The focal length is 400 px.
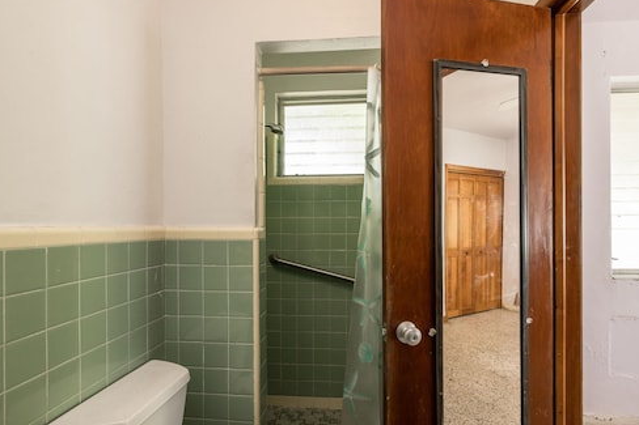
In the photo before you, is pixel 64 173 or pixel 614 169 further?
pixel 614 169

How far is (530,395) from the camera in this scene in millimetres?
1335

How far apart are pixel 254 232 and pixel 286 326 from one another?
119 centimetres

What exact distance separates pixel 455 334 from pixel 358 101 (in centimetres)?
181

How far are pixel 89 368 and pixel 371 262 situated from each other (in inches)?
41.3

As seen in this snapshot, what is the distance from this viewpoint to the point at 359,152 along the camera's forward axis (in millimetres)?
2668

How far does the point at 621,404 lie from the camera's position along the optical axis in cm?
219

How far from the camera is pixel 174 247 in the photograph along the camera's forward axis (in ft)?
5.50

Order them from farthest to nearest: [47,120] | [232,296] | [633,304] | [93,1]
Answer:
1. [633,304]
2. [232,296]
3. [93,1]
4. [47,120]

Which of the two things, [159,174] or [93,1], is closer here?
[93,1]

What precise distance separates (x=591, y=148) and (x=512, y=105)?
3.99 feet

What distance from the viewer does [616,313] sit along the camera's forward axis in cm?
220

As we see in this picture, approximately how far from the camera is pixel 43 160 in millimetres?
1063

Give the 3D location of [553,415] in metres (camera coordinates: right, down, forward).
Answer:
(0.80, 0.69, 1.35)

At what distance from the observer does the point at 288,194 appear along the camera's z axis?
263 cm

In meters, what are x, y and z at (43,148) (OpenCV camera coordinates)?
(-0.72, -0.17, 1.06)

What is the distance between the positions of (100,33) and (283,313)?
187 centimetres

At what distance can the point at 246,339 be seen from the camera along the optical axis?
1.63 metres

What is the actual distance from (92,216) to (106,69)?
484mm

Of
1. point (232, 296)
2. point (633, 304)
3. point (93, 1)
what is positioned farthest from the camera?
point (633, 304)

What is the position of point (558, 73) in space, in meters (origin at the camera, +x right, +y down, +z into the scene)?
(0.82, -0.47, 1.39)

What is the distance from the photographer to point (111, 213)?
4.42 ft

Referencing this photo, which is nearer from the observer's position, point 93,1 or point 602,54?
point 93,1
